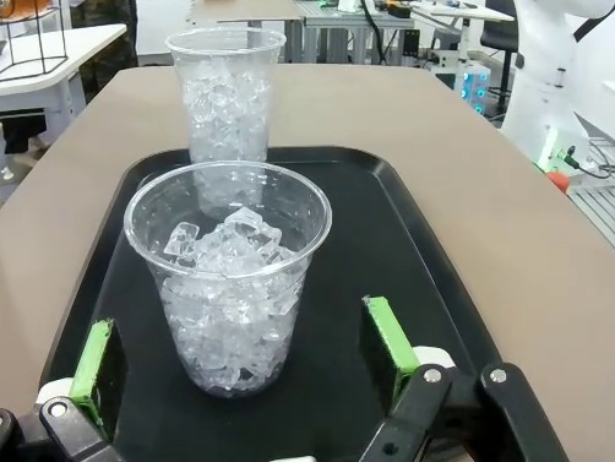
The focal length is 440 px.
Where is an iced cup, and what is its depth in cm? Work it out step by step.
Pixel: (191, 254)
Edge pixels: (203, 163), (286, 354)
Size in the image = sqrt((286 - 203)^2 + (354 - 163)^2) = 208 px
True size: about 11.0 cm
Depth = focal length * true size / size in the image = 440 * 11.0 / 208 = 23.3 cm
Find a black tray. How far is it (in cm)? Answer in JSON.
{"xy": [320, 412], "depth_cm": 22.0}
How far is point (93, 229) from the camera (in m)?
0.366
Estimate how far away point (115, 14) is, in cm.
210.4
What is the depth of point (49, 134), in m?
2.291
